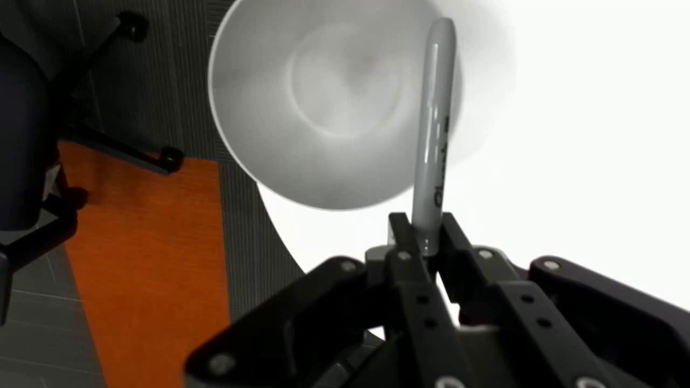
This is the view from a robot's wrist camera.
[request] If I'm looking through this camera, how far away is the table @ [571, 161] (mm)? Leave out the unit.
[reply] 339
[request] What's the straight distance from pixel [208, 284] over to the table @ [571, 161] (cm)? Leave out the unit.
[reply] 138.1
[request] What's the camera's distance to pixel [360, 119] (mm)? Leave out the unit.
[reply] 335
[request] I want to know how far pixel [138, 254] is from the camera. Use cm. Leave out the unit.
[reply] 143.8
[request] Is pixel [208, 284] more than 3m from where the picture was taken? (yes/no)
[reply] No.
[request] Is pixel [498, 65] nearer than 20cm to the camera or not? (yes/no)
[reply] No.
